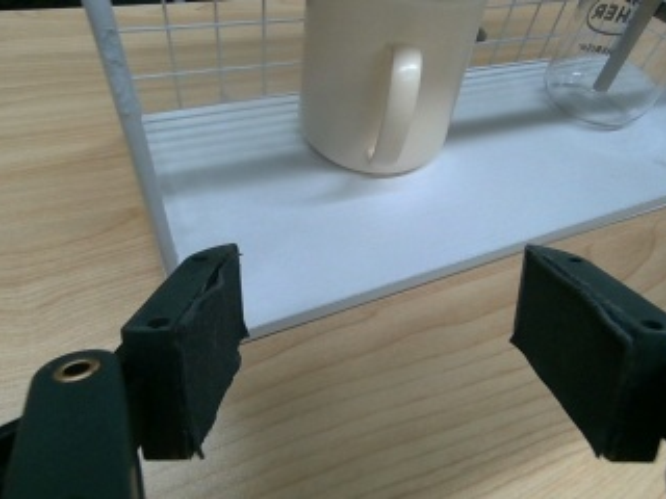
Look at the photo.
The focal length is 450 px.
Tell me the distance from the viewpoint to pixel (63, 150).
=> 25.1 centimeters
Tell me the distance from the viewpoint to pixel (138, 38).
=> 33.4 centimeters
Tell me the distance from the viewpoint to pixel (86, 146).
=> 25.5 centimeters
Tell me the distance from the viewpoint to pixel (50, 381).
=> 6.3 centimeters
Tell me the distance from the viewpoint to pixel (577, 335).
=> 8.0 centimeters
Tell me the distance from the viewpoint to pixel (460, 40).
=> 19.4 centimeters
